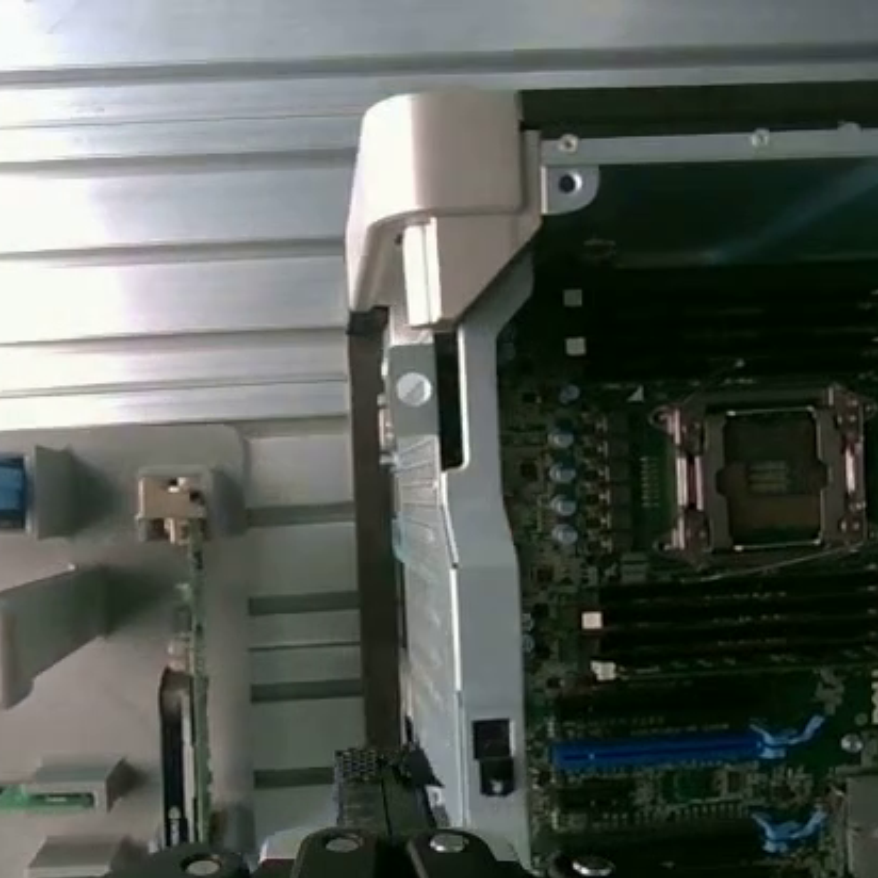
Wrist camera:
The processor socket is approximately 8.5 cm in width.
The distance between the lens and the processor socket is 36.2 cm.
